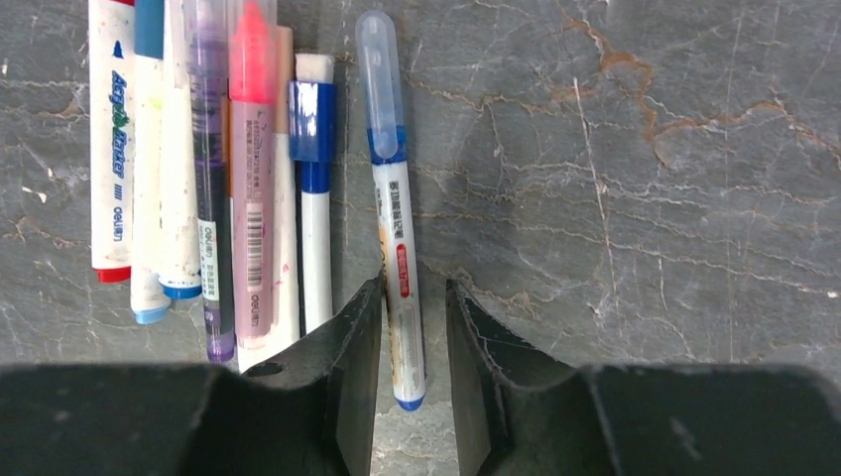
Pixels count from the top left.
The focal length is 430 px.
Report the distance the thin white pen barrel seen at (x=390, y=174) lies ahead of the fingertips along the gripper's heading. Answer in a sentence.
Depth-wise, along the approach, the thin white pen barrel seen at (x=390, y=174) lies in front of the fingers by 2 cm.
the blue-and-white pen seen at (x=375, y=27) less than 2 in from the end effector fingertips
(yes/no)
No.
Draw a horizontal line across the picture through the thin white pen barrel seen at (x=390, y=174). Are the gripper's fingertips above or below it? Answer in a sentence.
In the picture, the gripper's fingertips are below the thin white pen barrel seen at (x=390, y=174).
